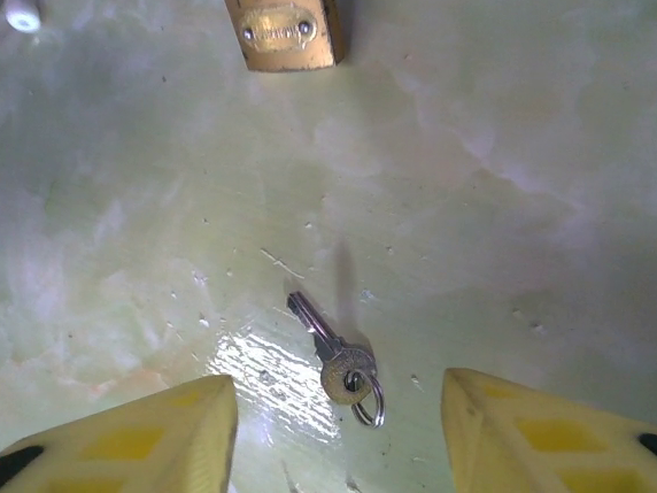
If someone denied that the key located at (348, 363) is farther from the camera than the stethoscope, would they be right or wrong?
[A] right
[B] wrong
[A]
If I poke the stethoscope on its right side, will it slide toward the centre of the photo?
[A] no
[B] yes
[A]
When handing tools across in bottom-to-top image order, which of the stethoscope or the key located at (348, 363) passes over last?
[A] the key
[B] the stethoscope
[B]
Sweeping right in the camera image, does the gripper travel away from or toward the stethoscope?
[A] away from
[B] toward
[A]
